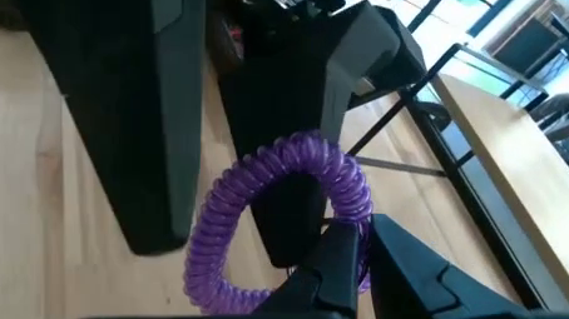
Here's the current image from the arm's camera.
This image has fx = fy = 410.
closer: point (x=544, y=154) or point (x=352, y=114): point (x=544, y=154)
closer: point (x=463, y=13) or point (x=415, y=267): point (x=415, y=267)
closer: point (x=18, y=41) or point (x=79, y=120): point (x=79, y=120)
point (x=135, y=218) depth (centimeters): 7.2
